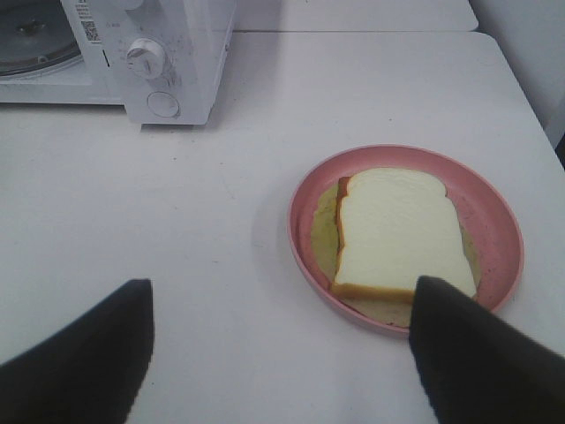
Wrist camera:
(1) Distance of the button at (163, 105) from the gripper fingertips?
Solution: 429mm.
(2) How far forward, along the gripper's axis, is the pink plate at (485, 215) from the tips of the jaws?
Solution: 282mm.
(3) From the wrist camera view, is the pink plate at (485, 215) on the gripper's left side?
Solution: No.
